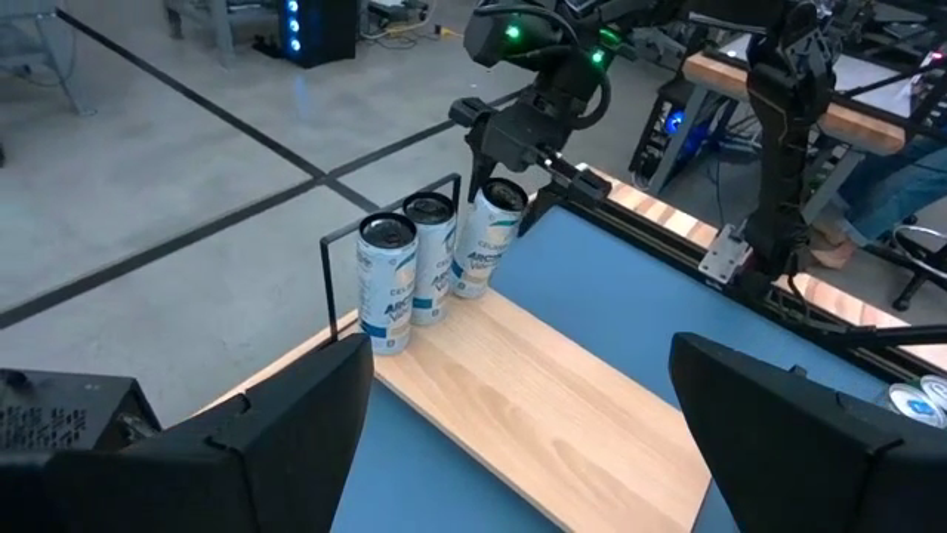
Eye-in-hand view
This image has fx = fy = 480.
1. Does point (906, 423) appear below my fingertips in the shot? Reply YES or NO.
YES
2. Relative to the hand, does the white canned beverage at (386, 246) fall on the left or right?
left
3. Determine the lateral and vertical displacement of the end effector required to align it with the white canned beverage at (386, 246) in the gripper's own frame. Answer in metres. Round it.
0.09 metres to the left and 0.07 metres down
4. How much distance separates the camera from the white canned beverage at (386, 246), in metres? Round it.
0.44 metres
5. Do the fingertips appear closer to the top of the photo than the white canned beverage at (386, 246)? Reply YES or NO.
NO
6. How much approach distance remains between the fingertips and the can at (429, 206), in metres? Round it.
0.39 metres
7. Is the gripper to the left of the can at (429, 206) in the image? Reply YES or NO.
NO
